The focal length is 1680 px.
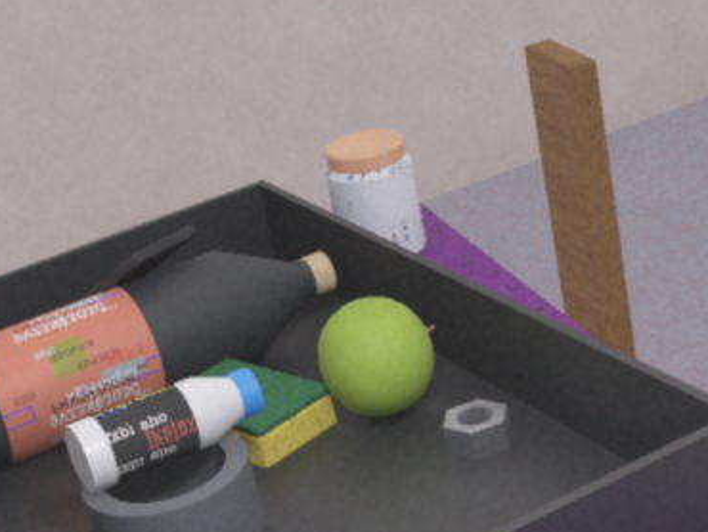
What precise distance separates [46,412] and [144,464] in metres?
0.160

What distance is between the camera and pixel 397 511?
3.331ft

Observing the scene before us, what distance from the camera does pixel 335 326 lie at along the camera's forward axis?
1.096 m

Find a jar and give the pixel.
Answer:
[376, 186]

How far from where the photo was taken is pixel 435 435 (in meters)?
1.094

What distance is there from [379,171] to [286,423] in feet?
1.009

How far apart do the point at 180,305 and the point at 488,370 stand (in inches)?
8.71

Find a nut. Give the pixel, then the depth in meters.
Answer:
[477, 429], 1.048 meters

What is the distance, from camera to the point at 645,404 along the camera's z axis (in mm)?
976

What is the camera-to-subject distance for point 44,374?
1138 mm

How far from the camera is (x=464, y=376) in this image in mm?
1164

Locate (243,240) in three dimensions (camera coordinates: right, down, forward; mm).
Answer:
(-91, -21, 1400)

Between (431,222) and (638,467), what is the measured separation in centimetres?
59.9

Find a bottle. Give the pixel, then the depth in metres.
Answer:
(102,354), 1.154 metres

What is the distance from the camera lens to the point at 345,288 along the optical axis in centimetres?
130.9

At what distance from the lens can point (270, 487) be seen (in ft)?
3.520

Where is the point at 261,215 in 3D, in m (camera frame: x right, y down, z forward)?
(-0.077, -0.042, 1.402)
